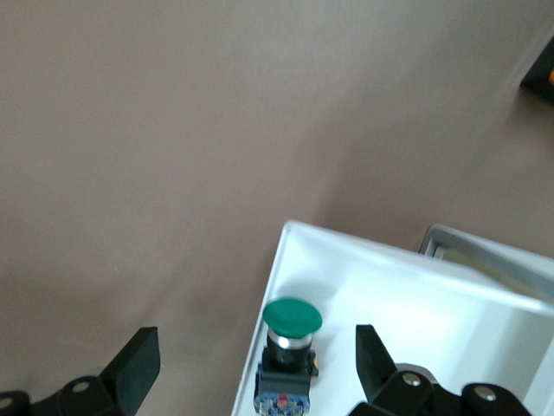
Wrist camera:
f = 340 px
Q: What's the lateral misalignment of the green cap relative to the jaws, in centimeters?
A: For the green cap: 1.9 centimetres right.
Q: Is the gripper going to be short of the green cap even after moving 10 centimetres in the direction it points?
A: No.
